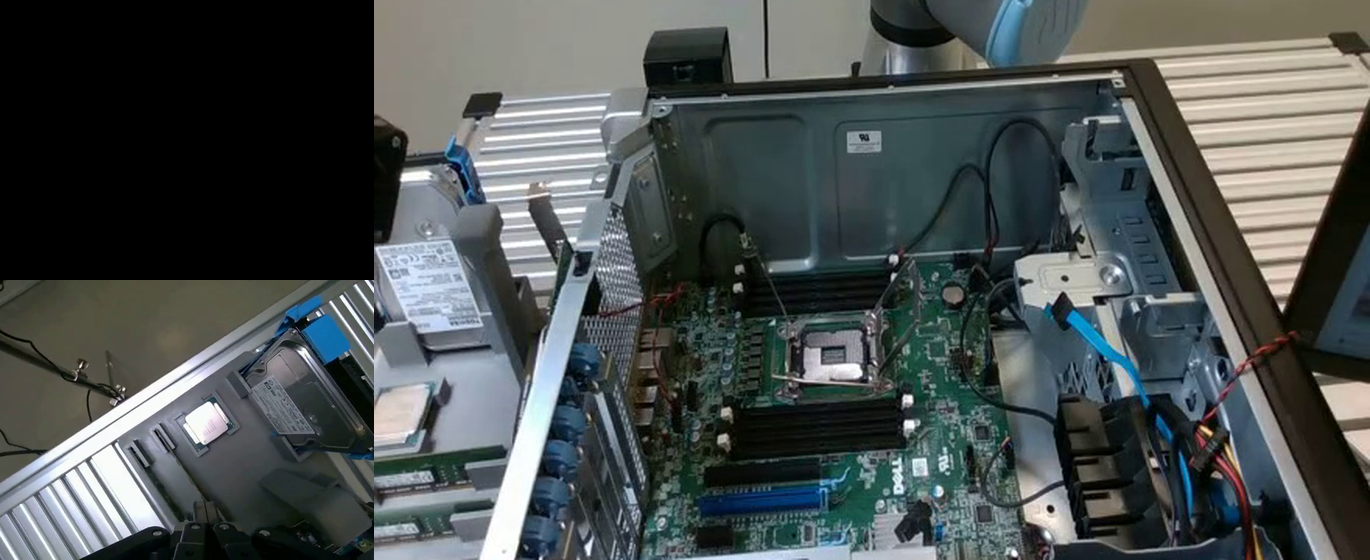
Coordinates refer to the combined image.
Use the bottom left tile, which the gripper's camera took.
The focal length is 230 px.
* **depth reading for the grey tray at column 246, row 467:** 284 mm.
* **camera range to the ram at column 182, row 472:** 284 mm.
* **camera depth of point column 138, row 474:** 287 mm.
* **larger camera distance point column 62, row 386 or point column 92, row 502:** Point column 62, row 386.
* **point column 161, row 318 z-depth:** 1175 mm.
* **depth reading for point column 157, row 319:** 1175 mm.
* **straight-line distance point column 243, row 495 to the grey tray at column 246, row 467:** 35 mm.
